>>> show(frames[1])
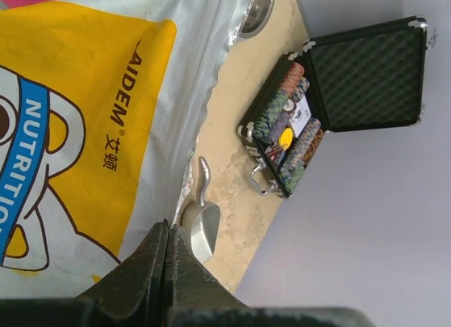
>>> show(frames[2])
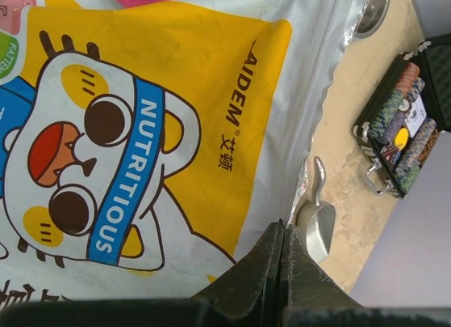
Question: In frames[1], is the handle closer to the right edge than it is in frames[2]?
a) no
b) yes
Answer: a)

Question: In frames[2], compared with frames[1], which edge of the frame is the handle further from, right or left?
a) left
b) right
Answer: a)

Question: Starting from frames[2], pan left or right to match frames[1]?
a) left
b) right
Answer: b)

